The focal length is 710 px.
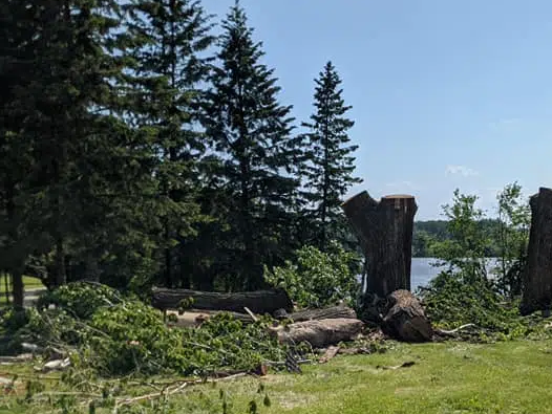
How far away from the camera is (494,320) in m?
11.6

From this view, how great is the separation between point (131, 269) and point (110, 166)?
567 cm

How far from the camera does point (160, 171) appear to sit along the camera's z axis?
18351 millimetres

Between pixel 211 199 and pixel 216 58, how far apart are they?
17.3ft

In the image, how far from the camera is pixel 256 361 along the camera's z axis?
8.57m

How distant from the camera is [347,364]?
28.6 feet

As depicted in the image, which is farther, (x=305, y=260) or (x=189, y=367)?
(x=305, y=260)

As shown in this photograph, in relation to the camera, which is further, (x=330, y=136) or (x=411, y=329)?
(x=330, y=136)

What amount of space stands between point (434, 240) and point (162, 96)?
7.33m

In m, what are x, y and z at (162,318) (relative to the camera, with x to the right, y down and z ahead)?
(-1.55, 1.53, 9.90)

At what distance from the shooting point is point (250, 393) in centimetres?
708

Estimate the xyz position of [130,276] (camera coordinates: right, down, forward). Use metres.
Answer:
(-4.34, 2.11, 21.92)

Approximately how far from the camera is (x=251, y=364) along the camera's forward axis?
8501mm

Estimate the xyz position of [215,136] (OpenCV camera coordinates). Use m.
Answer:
(-2.27, -2.67, 28.04)

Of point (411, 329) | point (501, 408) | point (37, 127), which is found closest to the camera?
point (501, 408)

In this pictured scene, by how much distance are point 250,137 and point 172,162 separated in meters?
8.46

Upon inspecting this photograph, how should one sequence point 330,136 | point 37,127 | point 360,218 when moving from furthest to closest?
1. point 330,136
2. point 37,127
3. point 360,218

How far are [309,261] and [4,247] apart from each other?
694cm

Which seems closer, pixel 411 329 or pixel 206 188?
pixel 411 329

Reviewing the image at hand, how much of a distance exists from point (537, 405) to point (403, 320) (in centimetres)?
523

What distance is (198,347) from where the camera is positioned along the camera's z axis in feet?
28.8

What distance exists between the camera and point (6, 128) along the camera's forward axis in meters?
16.5

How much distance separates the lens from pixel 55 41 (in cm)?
1595
